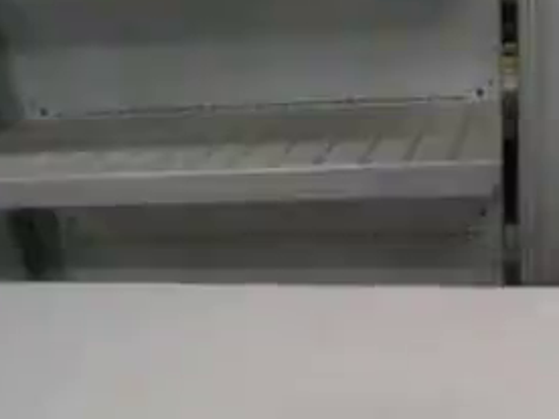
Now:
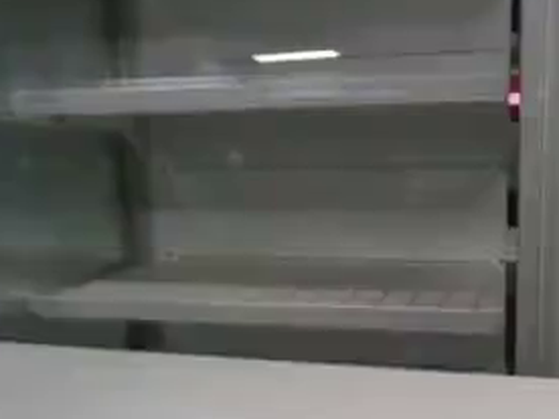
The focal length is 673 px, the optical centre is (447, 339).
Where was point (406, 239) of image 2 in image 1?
[353, 71]
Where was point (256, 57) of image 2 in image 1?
out of view
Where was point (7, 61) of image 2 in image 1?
out of view
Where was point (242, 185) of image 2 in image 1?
[123, 7]
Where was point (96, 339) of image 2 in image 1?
out of view
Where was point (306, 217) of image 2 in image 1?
[218, 49]
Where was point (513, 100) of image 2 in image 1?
out of view
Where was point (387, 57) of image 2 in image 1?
out of view
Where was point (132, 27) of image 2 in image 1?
out of view
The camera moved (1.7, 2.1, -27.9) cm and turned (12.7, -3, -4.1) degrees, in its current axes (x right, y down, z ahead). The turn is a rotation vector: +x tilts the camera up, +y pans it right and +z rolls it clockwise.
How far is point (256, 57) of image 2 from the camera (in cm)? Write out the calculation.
Match in image 1: out of view, so can't triangulate
Depth by eye ≈ 145.0 cm
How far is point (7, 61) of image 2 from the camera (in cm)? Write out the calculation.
Match in image 1: out of view, so can't triangulate
Depth by eye ≈ 120.1 cm
